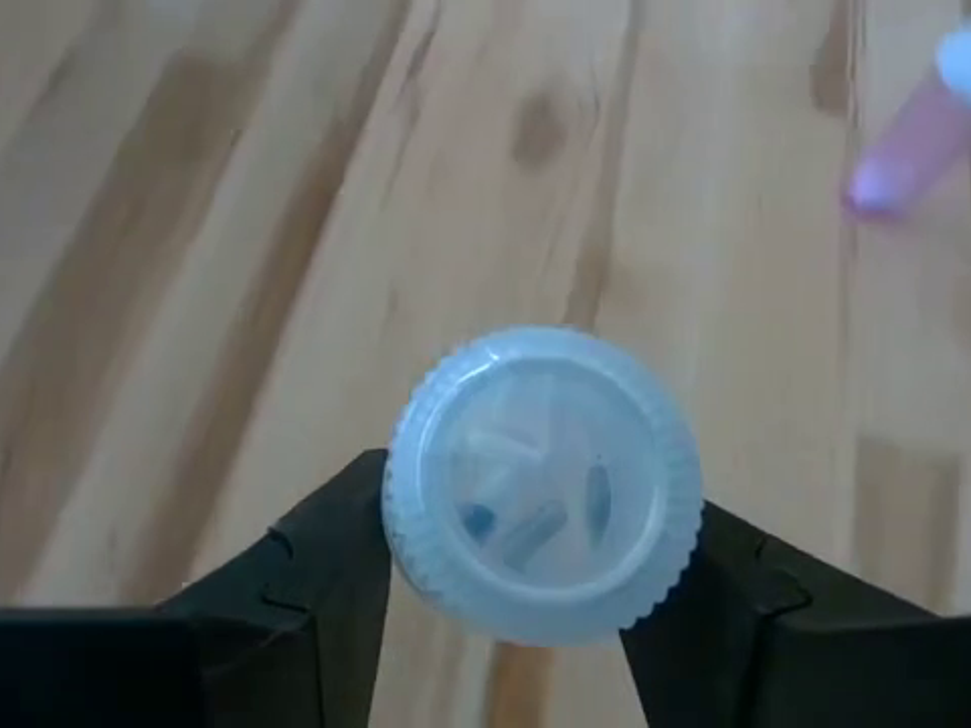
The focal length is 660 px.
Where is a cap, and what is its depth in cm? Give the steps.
Location: (543, 488)
Edge pixels: (542, 328), (542, 644)
Apparent size = 644 - 328 = 316 px
Real size ≈ 3.6 cm
Distance from the camera = focal length · real size / apparent size = 660 · 3.6 / 316 = 7.5 cm
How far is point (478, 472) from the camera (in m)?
0.08
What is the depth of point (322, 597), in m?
0.06
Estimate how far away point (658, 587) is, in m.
0.07
